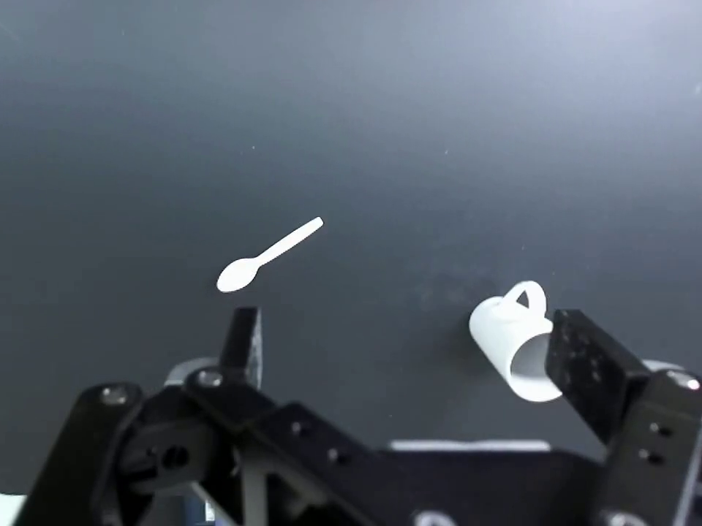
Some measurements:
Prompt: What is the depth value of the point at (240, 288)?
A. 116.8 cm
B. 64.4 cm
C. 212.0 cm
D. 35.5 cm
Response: B.

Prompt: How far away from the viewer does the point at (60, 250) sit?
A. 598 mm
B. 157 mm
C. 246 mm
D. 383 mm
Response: A.

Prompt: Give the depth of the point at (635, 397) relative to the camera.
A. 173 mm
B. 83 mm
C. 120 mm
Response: C.

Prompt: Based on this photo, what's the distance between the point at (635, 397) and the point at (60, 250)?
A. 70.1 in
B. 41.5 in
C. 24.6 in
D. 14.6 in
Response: C.

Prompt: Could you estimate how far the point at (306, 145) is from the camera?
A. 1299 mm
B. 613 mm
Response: B.

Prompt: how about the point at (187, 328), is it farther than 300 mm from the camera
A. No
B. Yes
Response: B.

